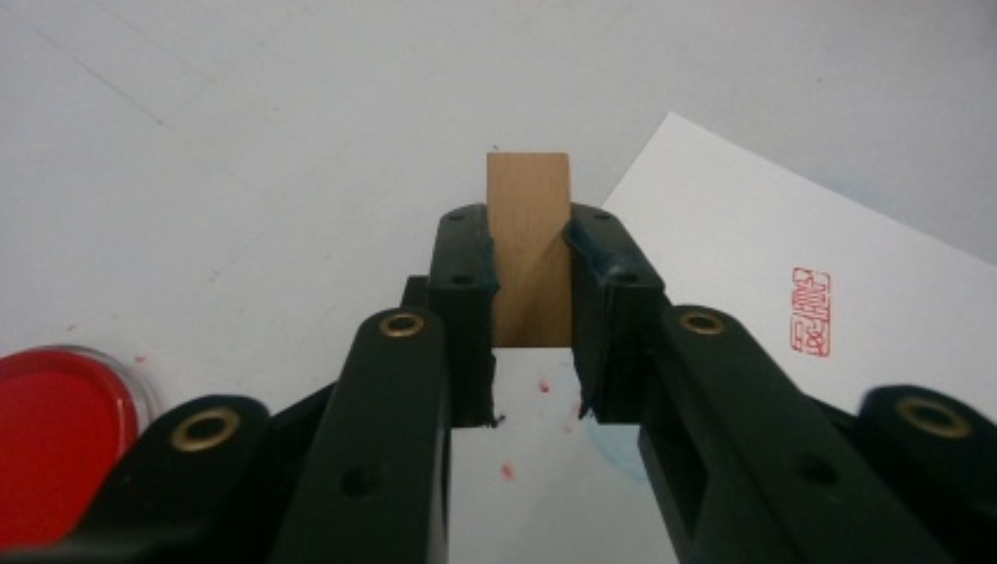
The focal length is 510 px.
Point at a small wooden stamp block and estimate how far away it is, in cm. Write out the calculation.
Location: (527, 250)
Endpoints: (529, 153), (529, 346)
Span in the image = 346 - 153 = 193 px
Real span: about 4.0 cm
Depth = focal length * real span / span in the image = 510 * 4.0 / 193 = 10.6 cm
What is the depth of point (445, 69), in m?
0.231
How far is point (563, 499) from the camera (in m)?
0.156
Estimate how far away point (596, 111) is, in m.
0.217
